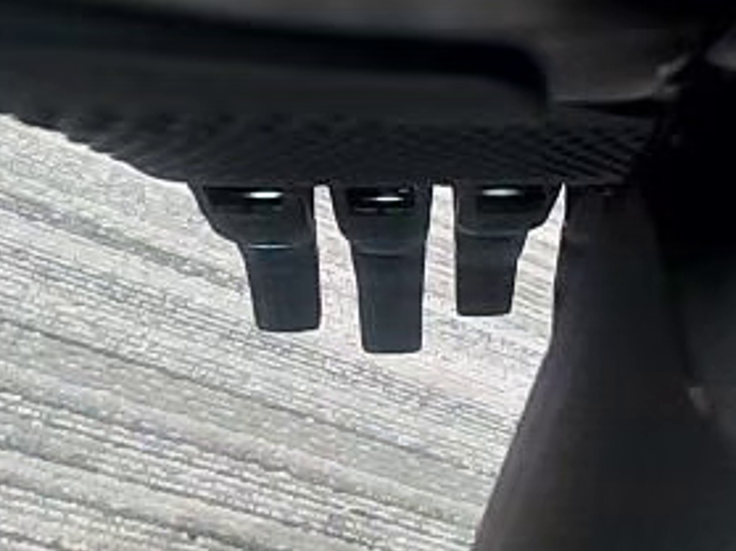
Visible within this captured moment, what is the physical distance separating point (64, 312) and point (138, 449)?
0.068m

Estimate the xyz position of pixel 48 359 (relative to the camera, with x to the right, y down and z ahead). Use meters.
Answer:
(-0.110, 0.030, 0.294)

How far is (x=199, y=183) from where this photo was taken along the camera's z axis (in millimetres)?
105

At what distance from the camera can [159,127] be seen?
0.083 meters

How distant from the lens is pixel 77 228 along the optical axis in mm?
359

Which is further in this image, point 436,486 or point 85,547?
point 436,486

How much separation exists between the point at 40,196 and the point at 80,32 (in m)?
0.328

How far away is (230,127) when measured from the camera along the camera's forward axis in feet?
0.269

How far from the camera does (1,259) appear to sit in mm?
323

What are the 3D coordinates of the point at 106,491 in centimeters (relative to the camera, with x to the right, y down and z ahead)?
(-8.1, 6.8, 26.2)

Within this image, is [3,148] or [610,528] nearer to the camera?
[610,528]

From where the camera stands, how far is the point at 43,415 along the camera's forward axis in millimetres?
275

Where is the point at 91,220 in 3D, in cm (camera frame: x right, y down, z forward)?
(-12.0, -2.4, 36.6)

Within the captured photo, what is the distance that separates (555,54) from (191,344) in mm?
289

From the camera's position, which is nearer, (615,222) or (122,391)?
(615,222)

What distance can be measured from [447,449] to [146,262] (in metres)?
0.154

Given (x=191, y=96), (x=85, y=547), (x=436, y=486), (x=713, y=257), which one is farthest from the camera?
(x=436, y=486)

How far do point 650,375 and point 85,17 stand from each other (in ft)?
0.149

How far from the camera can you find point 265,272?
162 millimetres

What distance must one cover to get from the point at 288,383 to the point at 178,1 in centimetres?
28.9

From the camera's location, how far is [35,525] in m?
0.243

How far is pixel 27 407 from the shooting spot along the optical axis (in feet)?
0.899

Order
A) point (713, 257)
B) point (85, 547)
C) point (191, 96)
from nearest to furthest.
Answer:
1. point (713, 257)
2. point (191, 96)
3. point (85, 547)
